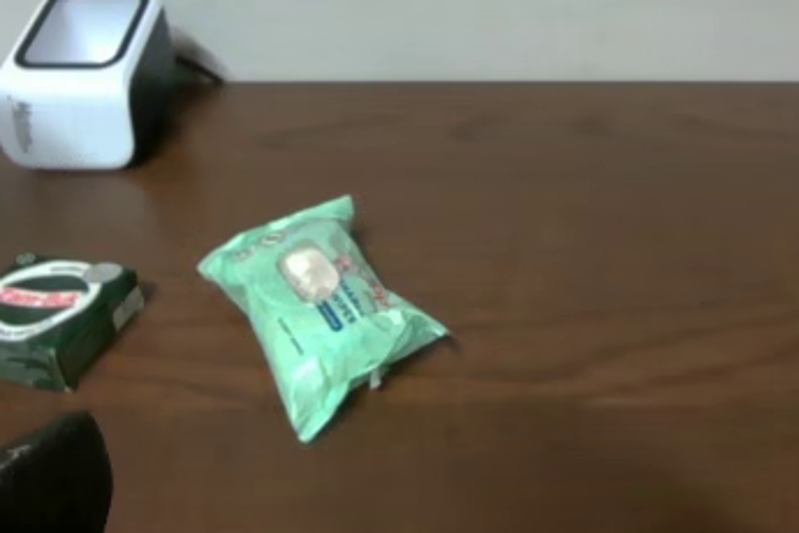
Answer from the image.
Query: Exchanging the white barcode scanner with the mint-green packet at (x=334, y=325), does the white barcode scanner travel toward the image's right or left side?
Result: right
Query: If this photo were flipped upside down, would the white barcode scanner appear below the mint-green packet at (x=334, y=325)?
Result: yes
Query: Holding the gripper still, which way must the white barcode scanner be shifted, left or right as the camera sees it, to end up at the gripper?
Result: right
Query: In a depth map coloured red for near and blue for far, would the mint-green packet at (x=334, y=325) be bluer than the white barcode scanner?
Result: no
Query: A point further along the ray from the small dark green packet at (x=31, y=330) past the mint-green packet at (x=334, y=325) lies on which side of the mint-green packet at (x=334, y=325), right or left?
Result: right
Query: Compared with the mint-green packet at (x=334, y=325), does the white barcode scanner need the focus ring turned more toward infinity?
Result: yes
